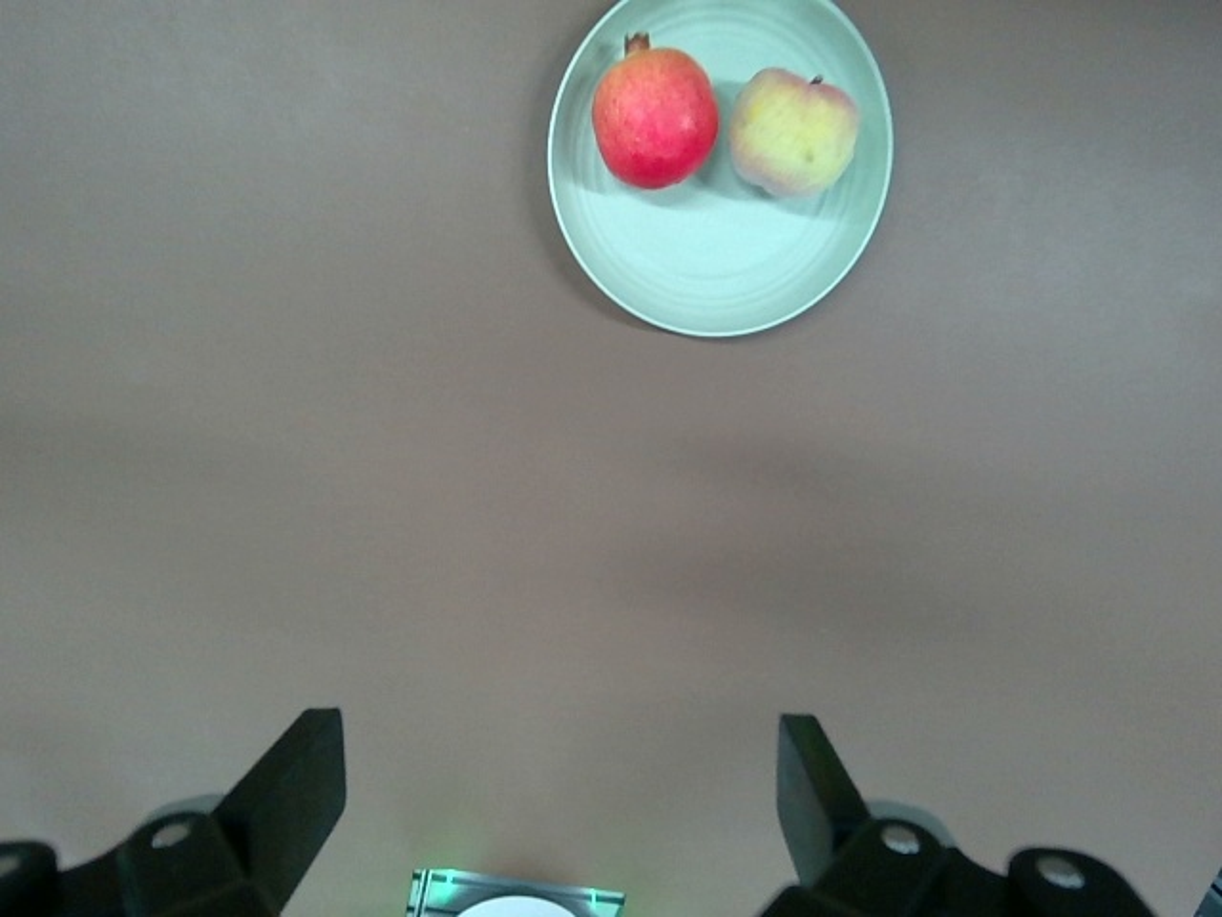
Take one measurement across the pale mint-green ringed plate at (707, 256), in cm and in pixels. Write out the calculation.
Real size ≈ 22.5 cm
Edge pixels: (548, 168), (890, 168)
Size in pixels = 890 - 548 = 342 px
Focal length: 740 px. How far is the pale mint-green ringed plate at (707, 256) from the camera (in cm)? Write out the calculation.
Depth = focal length * real size / size in pixels = 740 * 22.5 / 342 = 48.7 cm
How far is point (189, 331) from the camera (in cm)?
51.1
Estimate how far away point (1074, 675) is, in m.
0.63
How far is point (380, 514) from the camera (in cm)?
55.8
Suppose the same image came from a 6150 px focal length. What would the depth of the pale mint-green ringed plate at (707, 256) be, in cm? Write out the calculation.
Depth = focal length * real size / size in pixels = 6150 * 22.5 / 342 = 404.6 cm
